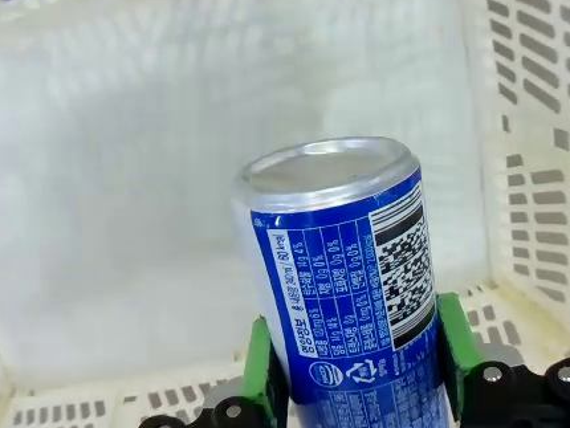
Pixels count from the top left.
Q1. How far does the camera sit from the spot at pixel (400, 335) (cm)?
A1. 11 centimetres

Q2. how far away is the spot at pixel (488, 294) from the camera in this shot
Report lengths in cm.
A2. 28 centimetres

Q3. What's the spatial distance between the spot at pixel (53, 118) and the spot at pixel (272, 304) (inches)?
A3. 8 inches

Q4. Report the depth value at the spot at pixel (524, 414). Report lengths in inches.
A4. 4 inches

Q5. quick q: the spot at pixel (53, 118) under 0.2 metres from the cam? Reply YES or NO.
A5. NO

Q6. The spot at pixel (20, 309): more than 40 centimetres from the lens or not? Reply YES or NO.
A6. NO

